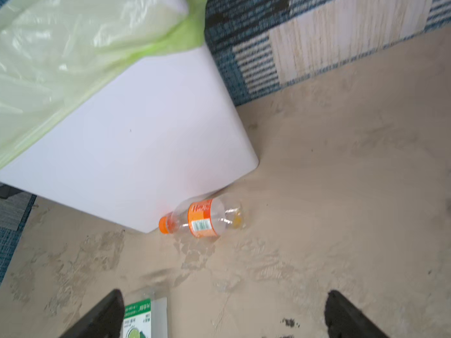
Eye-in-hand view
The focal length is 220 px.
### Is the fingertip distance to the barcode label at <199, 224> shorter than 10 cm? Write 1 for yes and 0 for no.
0

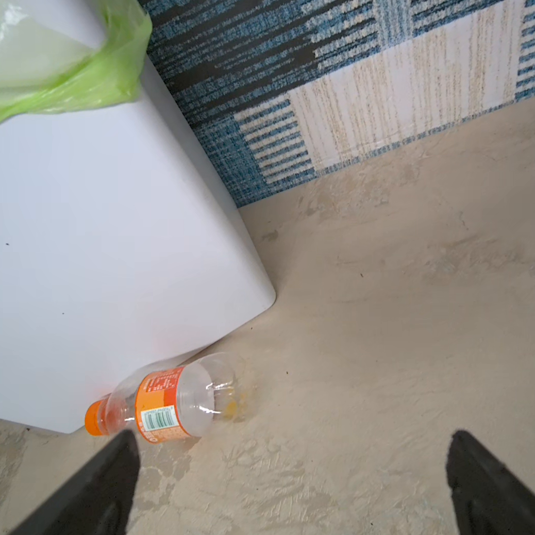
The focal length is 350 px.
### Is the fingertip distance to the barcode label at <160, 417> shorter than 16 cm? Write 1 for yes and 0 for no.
0

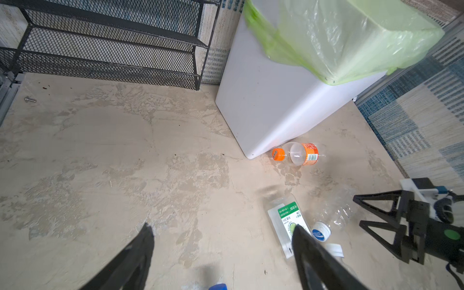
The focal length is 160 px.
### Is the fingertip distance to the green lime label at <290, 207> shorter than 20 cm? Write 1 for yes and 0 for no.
0

